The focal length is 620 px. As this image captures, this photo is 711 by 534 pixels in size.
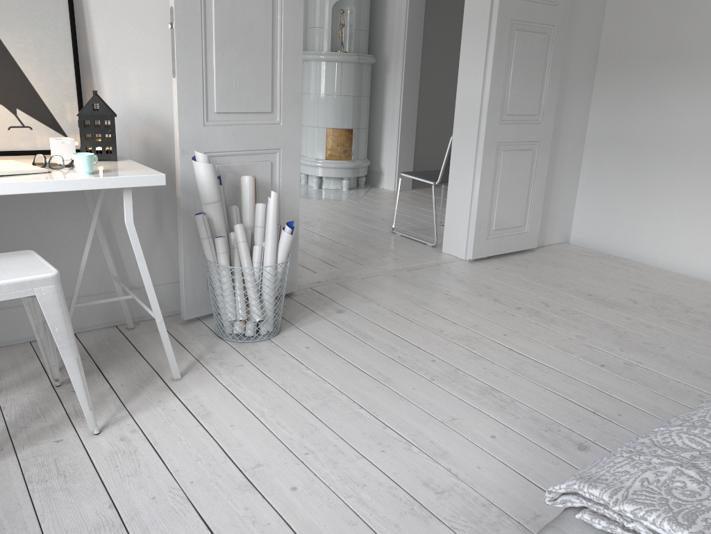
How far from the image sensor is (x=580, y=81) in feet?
14.1

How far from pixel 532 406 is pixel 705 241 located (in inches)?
93.7

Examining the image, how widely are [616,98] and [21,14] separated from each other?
364 centimetres

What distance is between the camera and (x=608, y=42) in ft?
13.9

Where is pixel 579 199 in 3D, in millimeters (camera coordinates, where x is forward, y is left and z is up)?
(4591, -1670, 489)

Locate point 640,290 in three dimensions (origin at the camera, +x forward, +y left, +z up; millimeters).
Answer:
(3622, -1677, -149)

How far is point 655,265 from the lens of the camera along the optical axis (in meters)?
4.19

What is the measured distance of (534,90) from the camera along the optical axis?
12.9ft

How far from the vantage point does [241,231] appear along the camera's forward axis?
8.81ft

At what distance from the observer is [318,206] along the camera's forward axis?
5535 millimetres

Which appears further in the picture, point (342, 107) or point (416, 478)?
point (342, 107)

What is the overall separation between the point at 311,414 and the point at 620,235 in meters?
3.12

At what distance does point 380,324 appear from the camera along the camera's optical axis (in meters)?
2.93

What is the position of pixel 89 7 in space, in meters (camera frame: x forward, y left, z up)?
(2.38, 1.03, 0.99)

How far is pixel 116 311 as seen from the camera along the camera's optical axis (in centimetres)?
276

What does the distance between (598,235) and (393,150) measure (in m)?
2.53

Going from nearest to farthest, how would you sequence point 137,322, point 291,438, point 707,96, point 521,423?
point 291,438 < point 521,423 < point 137,322 < point 707,96

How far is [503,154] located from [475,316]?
1.31 m

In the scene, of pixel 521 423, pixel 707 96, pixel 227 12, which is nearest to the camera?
pixel 521 423

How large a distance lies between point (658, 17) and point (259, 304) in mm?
3213

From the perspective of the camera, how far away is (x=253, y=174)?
9.44 ft

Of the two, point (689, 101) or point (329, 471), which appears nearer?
point (329, 471)

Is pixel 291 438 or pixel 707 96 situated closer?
pixel 291 438
